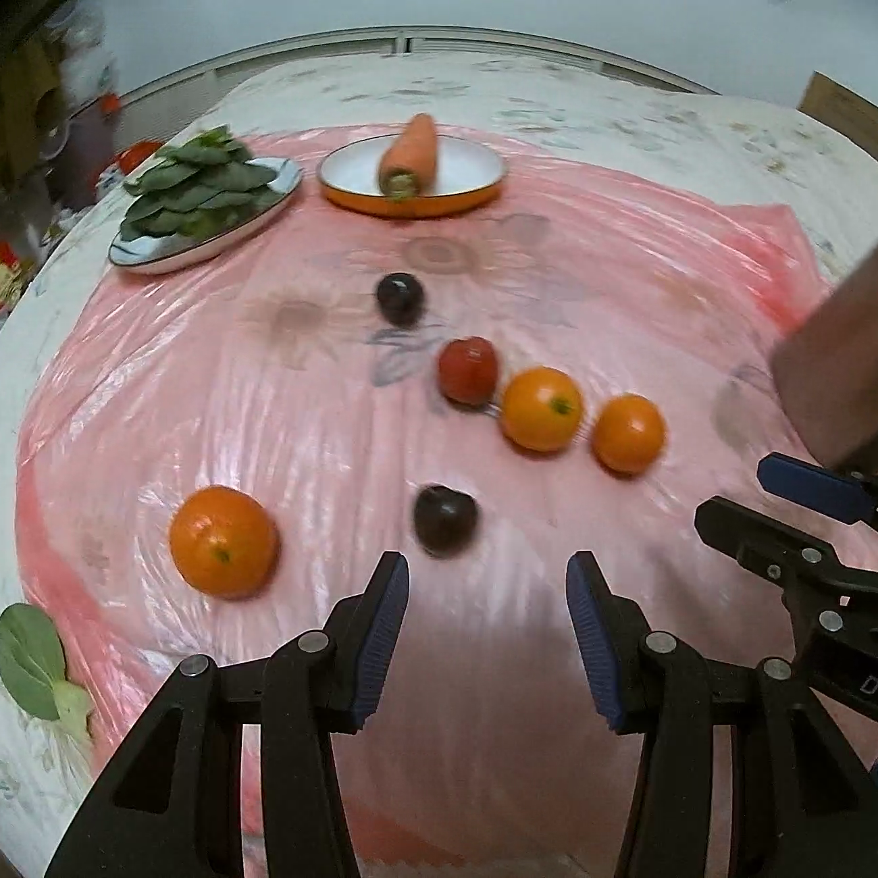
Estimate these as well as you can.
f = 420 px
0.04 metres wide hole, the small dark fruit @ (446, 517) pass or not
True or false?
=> true
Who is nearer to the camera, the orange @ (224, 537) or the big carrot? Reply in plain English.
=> Between the orange @ (224, 537) and the big carrot, the one more in the foreground is the orange.
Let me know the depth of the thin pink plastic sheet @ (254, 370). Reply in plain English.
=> The distance between the lens and the thin pink plastic sheet is 0.187 metres.
